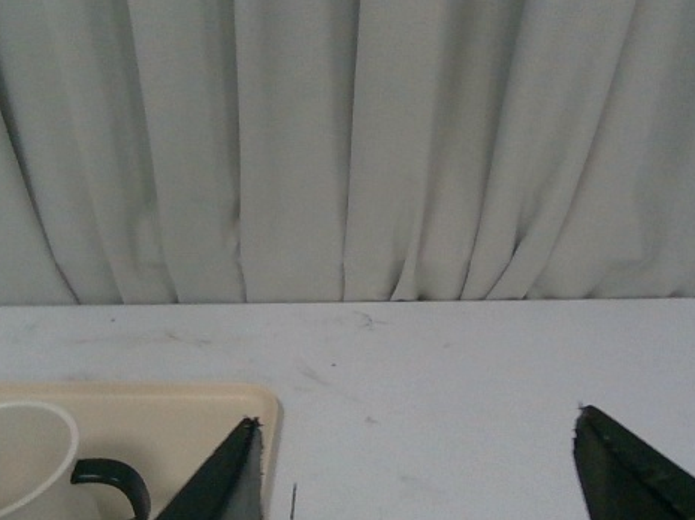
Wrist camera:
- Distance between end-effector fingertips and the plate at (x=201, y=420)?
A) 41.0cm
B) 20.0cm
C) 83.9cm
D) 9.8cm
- A
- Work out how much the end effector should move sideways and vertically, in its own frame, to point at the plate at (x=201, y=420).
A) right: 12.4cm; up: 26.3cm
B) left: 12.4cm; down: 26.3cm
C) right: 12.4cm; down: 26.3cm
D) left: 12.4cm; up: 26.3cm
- B
